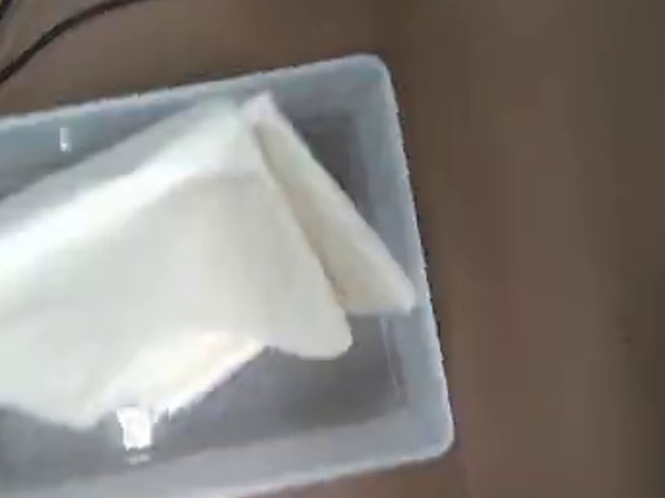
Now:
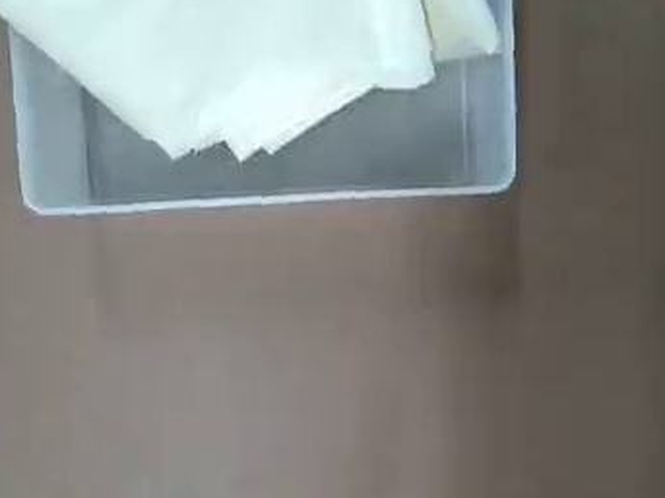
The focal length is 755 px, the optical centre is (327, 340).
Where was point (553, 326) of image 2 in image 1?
out of view
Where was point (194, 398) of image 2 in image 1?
out of view
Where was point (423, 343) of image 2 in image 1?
out of view
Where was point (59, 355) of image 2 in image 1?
out of view
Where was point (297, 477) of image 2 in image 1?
out of view
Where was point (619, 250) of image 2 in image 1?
[561, 464]
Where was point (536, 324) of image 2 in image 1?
out of view
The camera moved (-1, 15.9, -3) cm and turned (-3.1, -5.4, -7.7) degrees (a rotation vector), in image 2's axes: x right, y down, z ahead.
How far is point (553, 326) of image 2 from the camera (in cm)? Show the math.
Same point in image 1: out of view, so can't triangulate
Depth by eye ≈ 58.7 cm
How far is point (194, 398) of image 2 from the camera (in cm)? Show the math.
Same point in image 1: out of view, so can't triangulate
Depth by eye ≈ 60.3 cm
